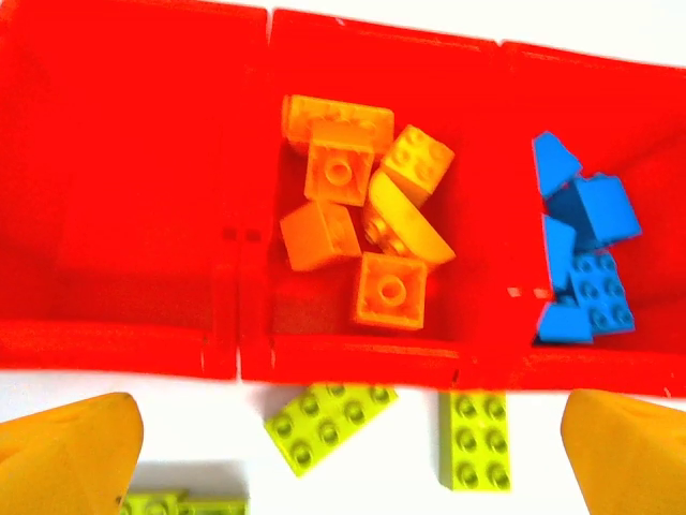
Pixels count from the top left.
From the wrist camera's view, which side of the straight lime brick at (475, 453) faces toward the gripper: right or left? -> left
Is the claim 'the straight lime brick at (475, 453) is not on the right side of the photo' correct? -> no
For the part of the red tray at (151, 177) to be kept by the crop, which half of the frame should be trimmed off, right or left? -> right
Moving the red tray at (151, 177) which way, right or left, would make it more off-centre in the picture? -> left
